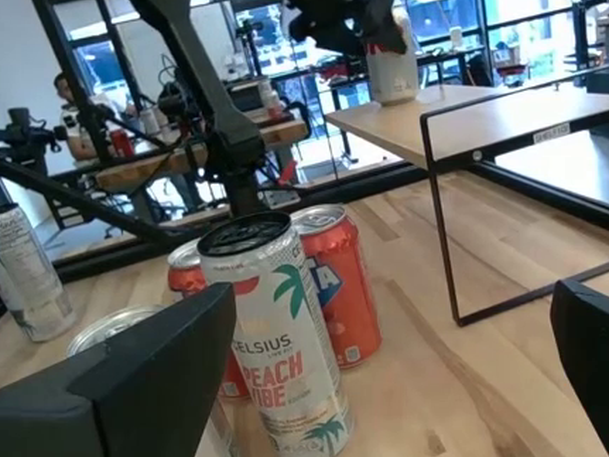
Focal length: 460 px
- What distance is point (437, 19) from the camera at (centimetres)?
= 317.6
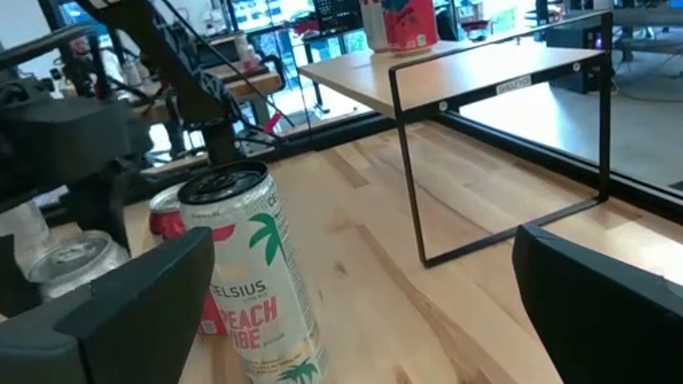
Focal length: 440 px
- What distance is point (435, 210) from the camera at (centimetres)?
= 48.3
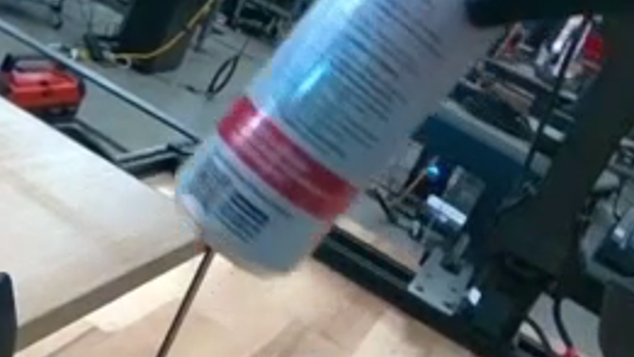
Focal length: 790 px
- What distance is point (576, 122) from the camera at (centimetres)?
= 66.8
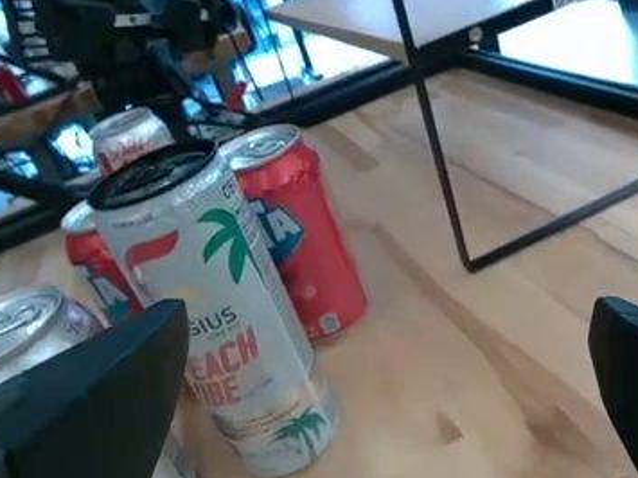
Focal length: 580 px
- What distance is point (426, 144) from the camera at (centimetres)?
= 62.8
